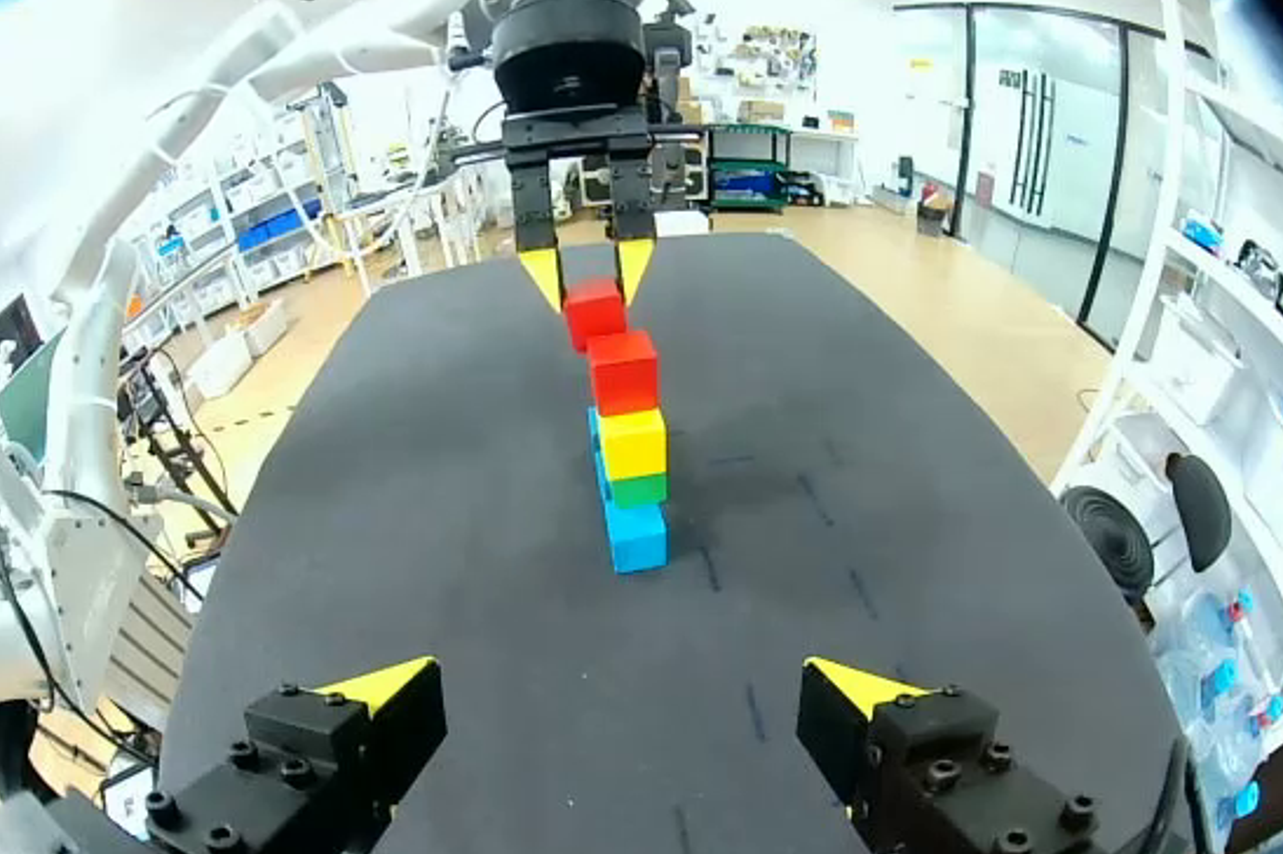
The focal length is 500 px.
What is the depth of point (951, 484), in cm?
31.3
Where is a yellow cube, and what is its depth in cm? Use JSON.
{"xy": [632, 437], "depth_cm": 23.4}
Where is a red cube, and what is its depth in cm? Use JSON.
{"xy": [620, 357], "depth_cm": 22.1}
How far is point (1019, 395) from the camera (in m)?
1.670
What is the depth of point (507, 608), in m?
0.270
